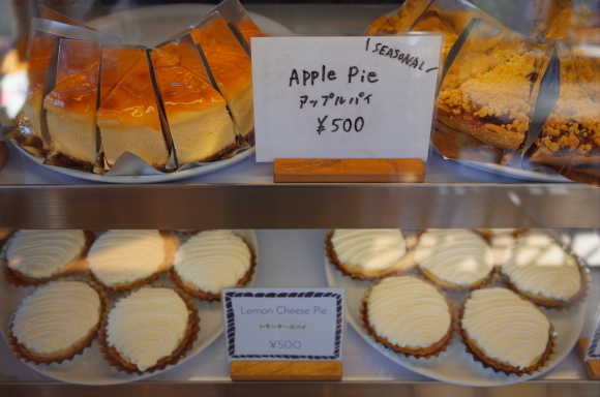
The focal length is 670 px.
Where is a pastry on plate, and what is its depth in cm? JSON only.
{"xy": [191, 104], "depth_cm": 48.0}
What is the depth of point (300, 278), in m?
0.661
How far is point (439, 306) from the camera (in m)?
0.636
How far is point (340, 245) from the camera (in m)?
0.683
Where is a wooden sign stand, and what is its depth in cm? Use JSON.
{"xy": [349, 171], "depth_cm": 44.4}
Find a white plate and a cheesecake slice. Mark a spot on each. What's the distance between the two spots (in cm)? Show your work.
White plate: at (455, 353), depth ≈ 61.8 cm
Cheesecake slice: at (75, 101), depth ≈ 47.7 cm
Gap in the image plane ≈ 37.2 cm
Depth gap = 61.8 − 47.7 = 14.1 cm
Distance = √(gap in the image plane² + depth gap²) = √(37.2² + 14.1²) = 39.8 cm
